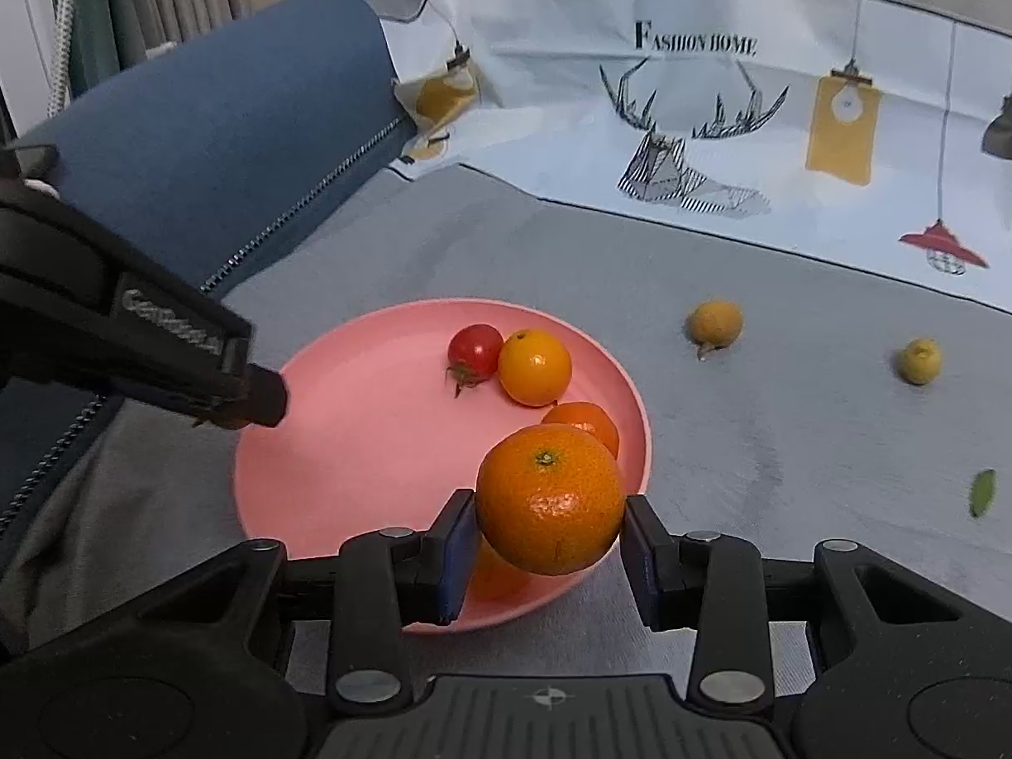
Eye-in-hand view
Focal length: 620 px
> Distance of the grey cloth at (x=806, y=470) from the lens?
Around 29.2 cm.
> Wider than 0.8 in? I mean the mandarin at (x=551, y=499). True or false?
True.
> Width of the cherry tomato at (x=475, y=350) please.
Around 3.4 cm.
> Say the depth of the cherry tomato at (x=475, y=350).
Around 32.7 cm.
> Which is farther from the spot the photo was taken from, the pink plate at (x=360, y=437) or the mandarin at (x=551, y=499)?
The pink plate.
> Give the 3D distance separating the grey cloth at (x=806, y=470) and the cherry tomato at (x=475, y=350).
Around 18.3 cm.
